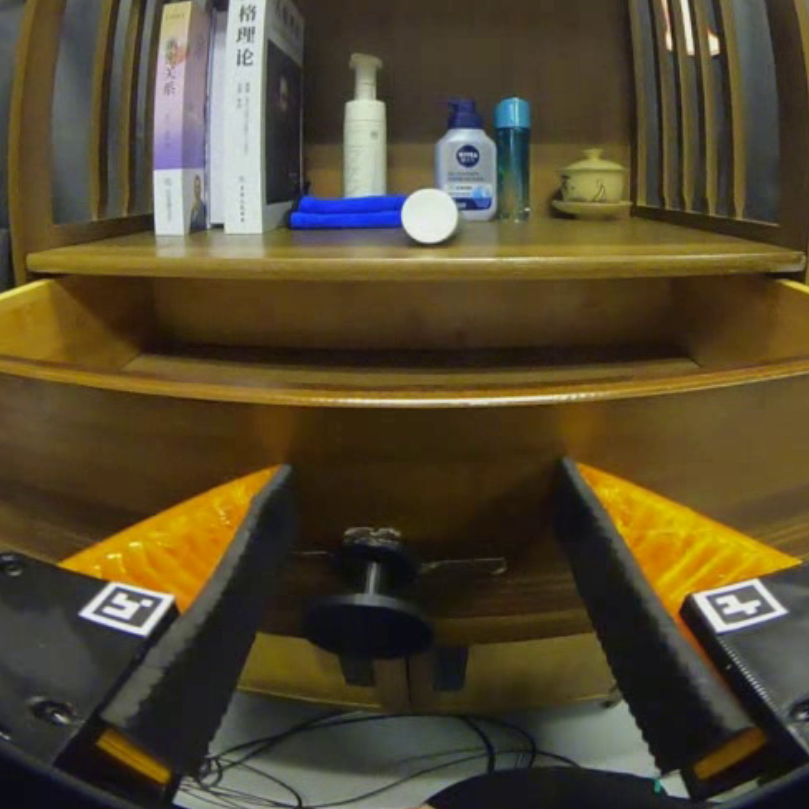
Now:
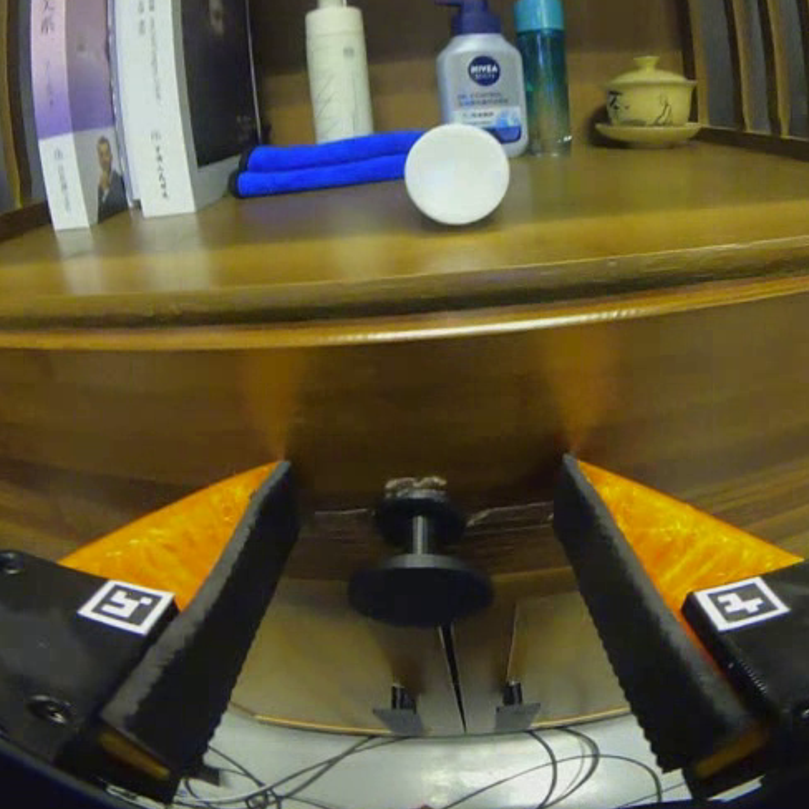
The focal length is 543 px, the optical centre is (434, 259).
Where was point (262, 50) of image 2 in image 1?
[309, 124]
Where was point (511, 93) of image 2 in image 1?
[486, 173]
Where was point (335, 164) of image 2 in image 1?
[357, 213]
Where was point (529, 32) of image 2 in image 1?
[504, 128]
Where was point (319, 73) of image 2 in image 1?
[351, 148]
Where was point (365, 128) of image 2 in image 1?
[380, 191]
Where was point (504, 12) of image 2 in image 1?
[487, 112]
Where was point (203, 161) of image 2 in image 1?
[268, 201]
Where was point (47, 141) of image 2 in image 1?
[160, 171]
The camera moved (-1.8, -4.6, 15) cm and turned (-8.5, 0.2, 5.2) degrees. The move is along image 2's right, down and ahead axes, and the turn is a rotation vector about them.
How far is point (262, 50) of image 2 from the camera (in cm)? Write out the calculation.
Match in image 1: (309, 124)
Lens distortion: too large to triangulate
Depth ≈ 43.7 cm
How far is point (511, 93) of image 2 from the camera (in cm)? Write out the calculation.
Match in image 1: (486, 173)
Lens distortion: too large to triangulate
Depth ≈ 36.7 cm
